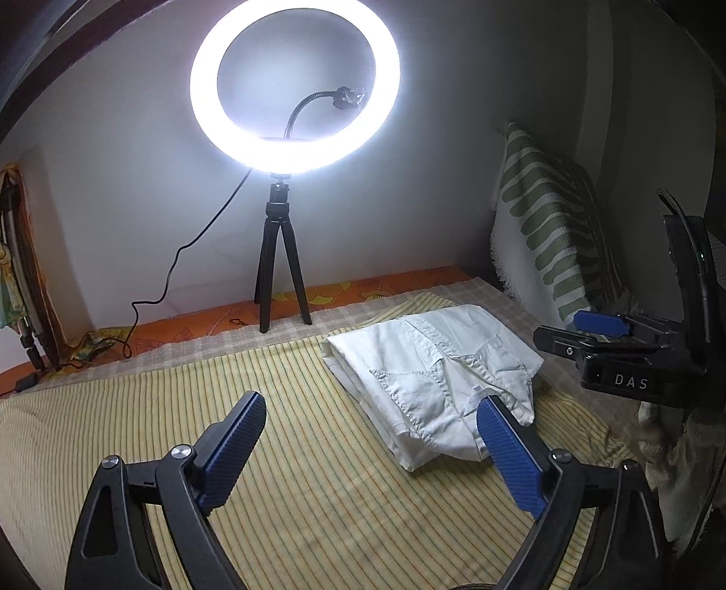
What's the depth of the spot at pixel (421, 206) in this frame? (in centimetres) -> About 54.4 cm.
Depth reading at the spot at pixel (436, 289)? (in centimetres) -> About 56.5 cm.
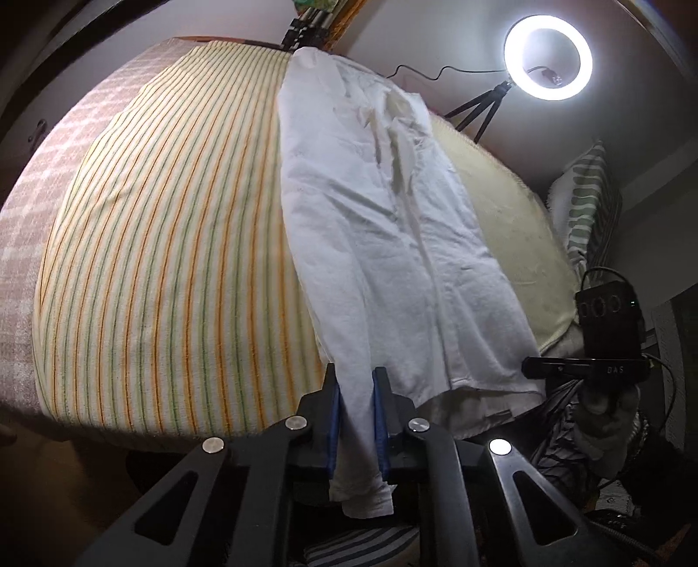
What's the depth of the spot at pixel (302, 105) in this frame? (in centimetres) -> About 22.6 cm.
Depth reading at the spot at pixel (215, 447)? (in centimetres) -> About 6.1 cm.
